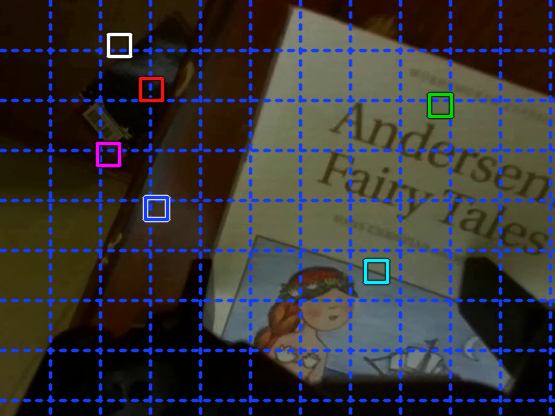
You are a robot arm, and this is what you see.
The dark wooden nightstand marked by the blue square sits 18.2 centimeters from the camera.
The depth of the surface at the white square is 64.4 centimeters.
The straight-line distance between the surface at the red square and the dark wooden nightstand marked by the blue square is 51.8 centimeters.
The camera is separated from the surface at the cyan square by 16.3 centimeters.
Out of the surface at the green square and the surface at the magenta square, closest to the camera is the surface at the green square.
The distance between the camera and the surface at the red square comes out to 65.4 centimeters.
